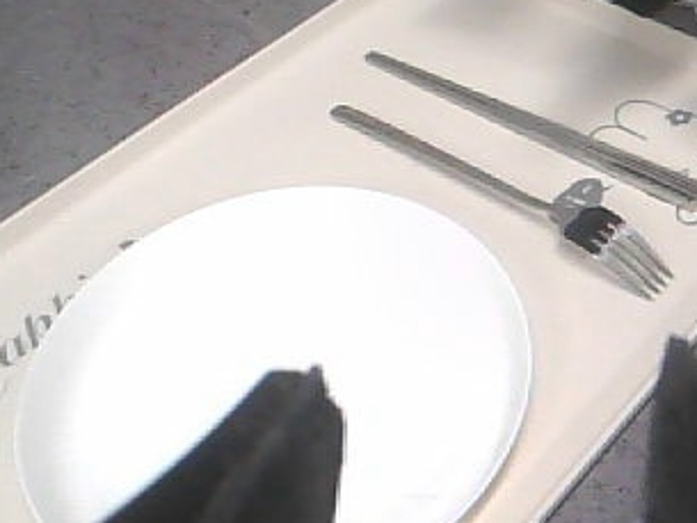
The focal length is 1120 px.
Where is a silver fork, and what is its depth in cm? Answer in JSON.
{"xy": [586, 222], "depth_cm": 45.3}
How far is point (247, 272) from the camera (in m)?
0.457
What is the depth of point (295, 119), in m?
0.532
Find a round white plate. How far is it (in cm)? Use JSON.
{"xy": [357, 284], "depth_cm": 45.1}
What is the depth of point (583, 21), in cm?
57.3
